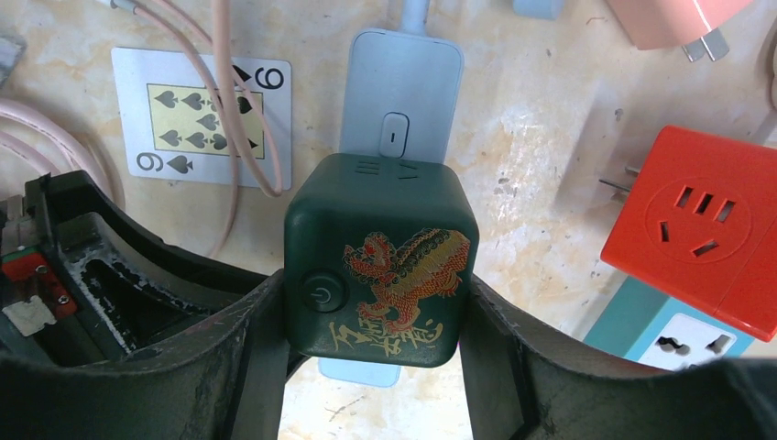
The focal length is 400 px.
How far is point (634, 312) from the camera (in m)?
0.197
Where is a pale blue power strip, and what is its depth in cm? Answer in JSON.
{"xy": [638, 313], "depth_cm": 19.4}
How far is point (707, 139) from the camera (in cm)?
13.8
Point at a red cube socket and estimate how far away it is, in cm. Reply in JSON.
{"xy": [692, 242], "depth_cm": 14.1}
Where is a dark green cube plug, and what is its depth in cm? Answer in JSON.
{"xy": [381, 238], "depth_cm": 11.0}
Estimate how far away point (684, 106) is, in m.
0.180
